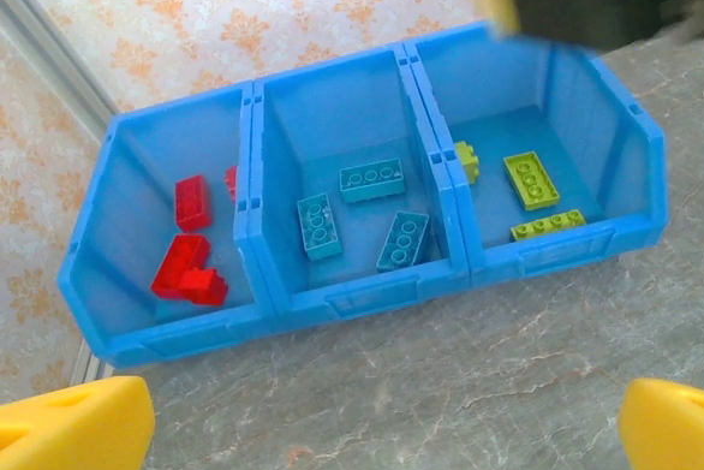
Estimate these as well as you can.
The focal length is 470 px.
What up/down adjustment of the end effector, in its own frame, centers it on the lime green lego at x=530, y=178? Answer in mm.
It's 86 mm down in the gripper's frame.

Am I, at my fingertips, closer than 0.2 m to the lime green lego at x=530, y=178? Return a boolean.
false

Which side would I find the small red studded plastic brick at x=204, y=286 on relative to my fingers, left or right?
Should be left.

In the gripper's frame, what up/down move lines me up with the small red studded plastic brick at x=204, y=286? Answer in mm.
It's 162 mm down in the gripper's frame.

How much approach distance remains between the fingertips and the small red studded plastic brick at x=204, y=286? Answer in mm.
Looks like 284 mm.

